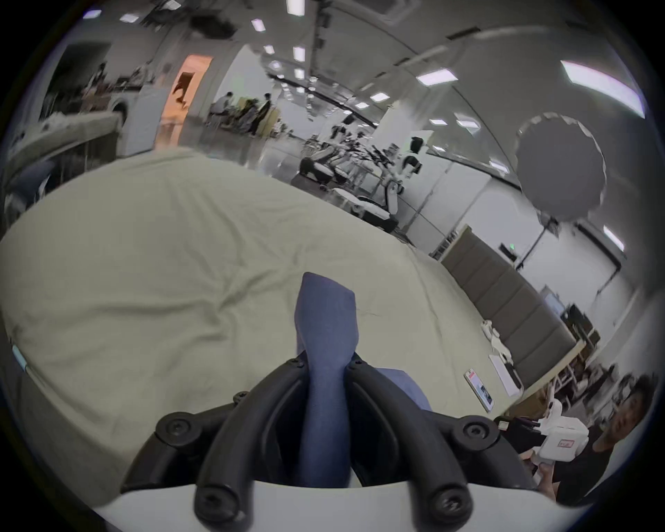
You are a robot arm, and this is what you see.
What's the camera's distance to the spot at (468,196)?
244.1 centimeters
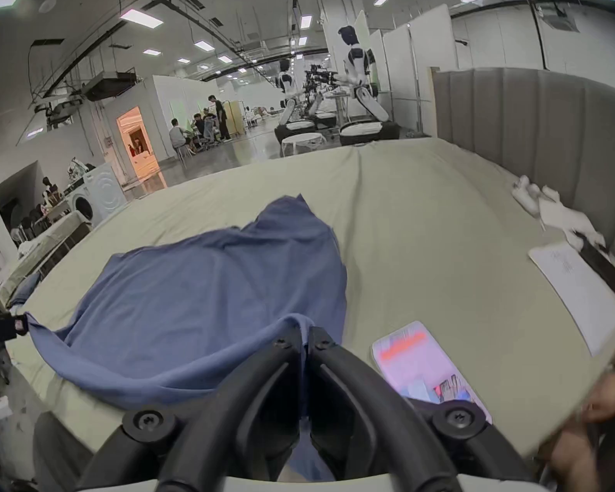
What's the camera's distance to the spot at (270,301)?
28.6 centimeters
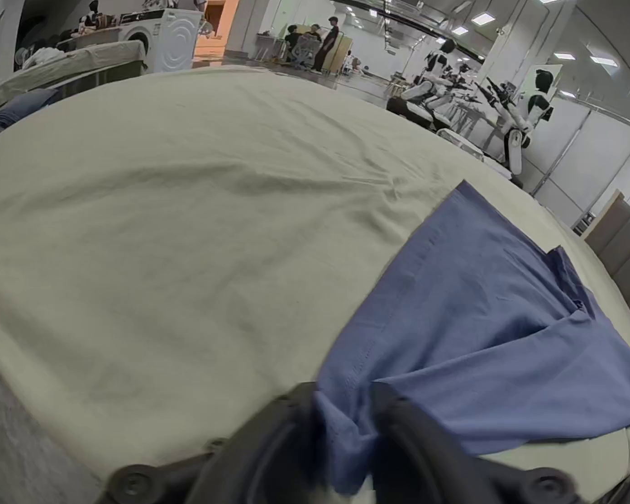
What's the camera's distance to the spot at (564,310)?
23.0 centimeters
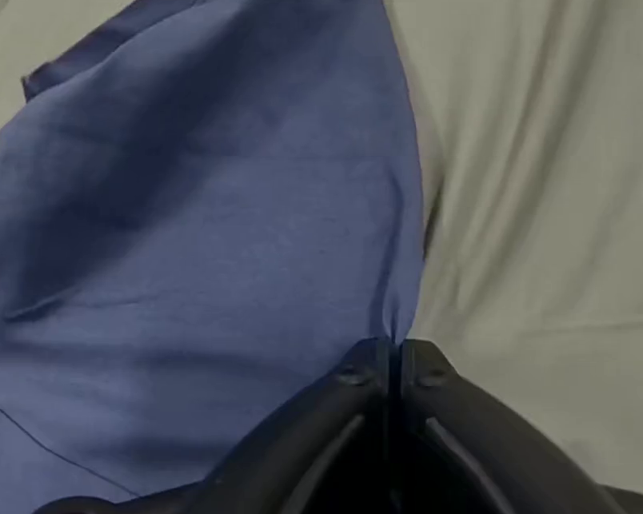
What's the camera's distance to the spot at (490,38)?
12.8 centimeters
